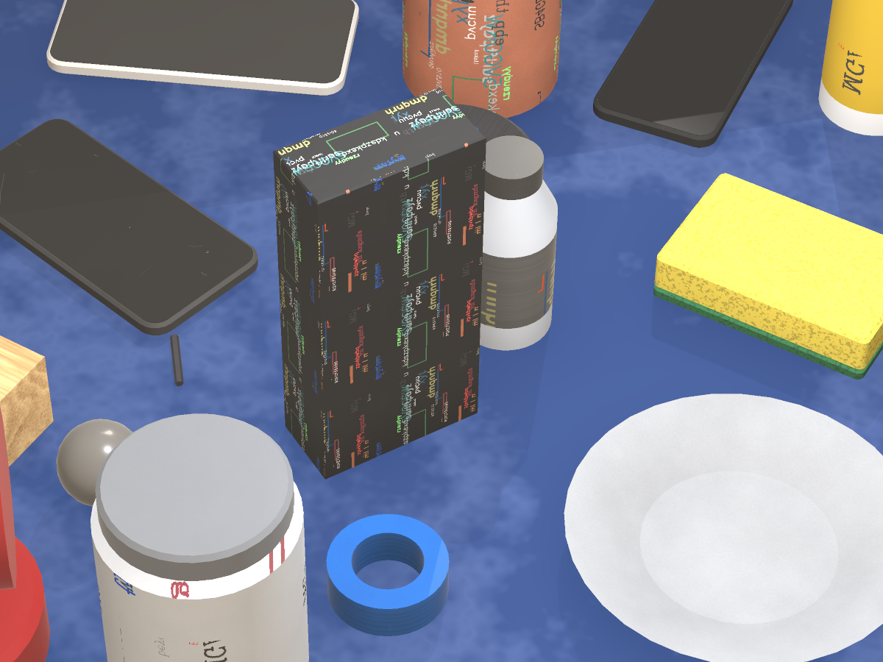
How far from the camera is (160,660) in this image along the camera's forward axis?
1.06 meters

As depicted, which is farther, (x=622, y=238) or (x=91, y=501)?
(x=622, y=238)

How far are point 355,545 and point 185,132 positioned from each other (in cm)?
31.0

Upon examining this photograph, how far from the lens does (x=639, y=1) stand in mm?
1479

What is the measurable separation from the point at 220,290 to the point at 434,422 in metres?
0.14

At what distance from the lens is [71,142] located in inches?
54.33

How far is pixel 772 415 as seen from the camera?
1241mm

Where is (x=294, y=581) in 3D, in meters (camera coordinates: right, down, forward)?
(-0.058, 0.100, 1.066)

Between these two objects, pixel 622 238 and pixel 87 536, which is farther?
pixel 622 238

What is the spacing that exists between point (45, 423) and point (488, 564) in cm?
22.0

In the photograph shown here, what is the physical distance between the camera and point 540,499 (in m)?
1.23

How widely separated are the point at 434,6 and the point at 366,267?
24.8cm

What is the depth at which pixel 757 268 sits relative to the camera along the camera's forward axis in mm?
1293

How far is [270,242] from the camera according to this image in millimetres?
1342

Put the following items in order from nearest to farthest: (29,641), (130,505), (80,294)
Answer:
1. (130,505)
2. (29,641)
3. (80,294)

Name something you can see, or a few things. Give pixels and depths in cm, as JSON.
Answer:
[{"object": "bottle", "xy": [516, 246], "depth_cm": 124.2}]

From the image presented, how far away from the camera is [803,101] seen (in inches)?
55.99

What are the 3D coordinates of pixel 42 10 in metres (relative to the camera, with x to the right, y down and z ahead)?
(-0.218, -0.175, 1.467)
